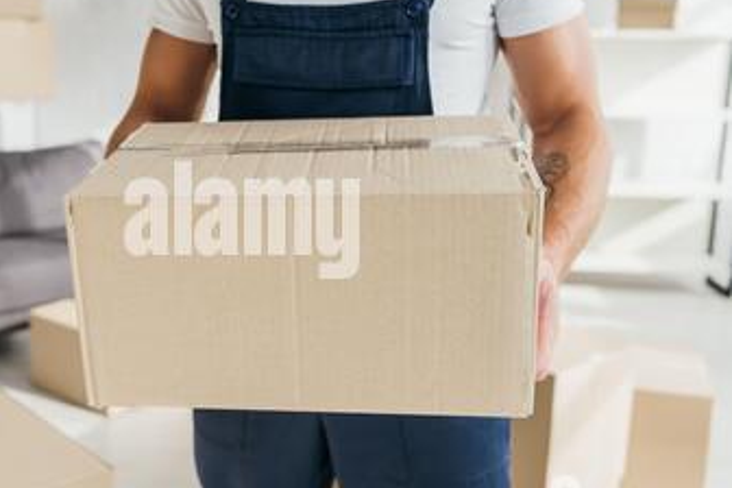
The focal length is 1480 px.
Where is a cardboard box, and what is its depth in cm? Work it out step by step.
Position in the image: (312, 266)
Opposite edges: (77, 271), (534, 266)
Span in pixels = √((534 - 77)² + (271 - 266)²) = 457 px
Physical span ≈ 50.2 cm
Depth = focal length · physical span / span in pixels = 1480 · 50.2 / 457 = 162.6 cm
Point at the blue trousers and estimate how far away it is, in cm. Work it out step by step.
Position in the image: (369, 473)
Opposite edges: (199, 471), (508, 486)
Span in pixels = √((508 - 199)² + (486 - 471)²) = 309 px
Physical span ≈ 44.7 cm
Depth = focal length · physical span / span in pixels = 1480 · 44.7 / 309 = 214.1 cm
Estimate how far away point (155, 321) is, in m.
1.645
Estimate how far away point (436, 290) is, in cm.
160.1
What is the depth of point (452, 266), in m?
1.588
